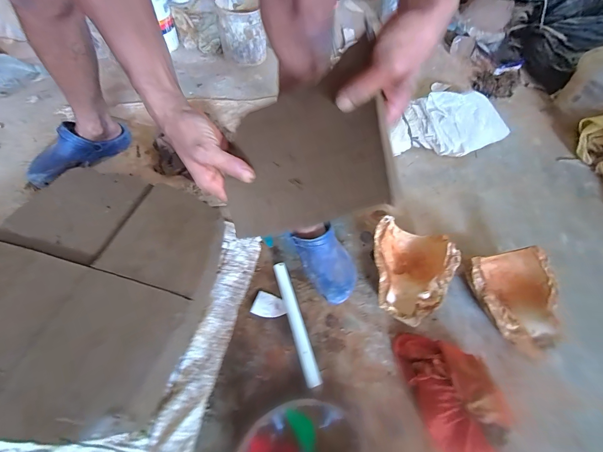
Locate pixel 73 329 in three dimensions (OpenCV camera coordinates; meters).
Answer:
(-0.341, 0.155, 0.412)

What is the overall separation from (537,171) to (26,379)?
1335 mm

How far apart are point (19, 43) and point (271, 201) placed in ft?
3.876

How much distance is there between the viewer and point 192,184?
0.768 meters

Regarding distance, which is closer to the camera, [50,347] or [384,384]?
[50,347]

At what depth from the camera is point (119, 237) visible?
501 mm

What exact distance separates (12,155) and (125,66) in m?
0.798

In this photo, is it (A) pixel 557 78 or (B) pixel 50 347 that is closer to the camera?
(B) pixel 50 347

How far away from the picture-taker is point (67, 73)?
56.2 cm

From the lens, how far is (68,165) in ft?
2.290

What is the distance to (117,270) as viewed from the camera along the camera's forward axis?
46.9 cm

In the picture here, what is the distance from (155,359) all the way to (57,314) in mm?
163

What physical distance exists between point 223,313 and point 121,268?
0.739 feet

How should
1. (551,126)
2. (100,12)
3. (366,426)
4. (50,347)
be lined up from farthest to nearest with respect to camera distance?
1. (551,126)
2. (366,426)
3. (50,347)
4. (100,12)

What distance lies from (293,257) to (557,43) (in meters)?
1.445

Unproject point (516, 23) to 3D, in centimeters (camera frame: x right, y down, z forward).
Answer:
(104.6, -98.6, 133.8)

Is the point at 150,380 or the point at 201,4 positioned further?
the point at 201,4

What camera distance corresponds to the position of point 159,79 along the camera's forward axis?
0.992 ft

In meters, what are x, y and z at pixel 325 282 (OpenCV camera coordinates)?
(0.052, 0.124, 0.609)

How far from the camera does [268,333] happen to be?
597mm

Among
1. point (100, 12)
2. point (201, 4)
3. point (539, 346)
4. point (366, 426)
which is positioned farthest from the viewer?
point (201, 4)

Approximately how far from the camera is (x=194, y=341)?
0.573 meters

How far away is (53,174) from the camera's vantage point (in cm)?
69.5
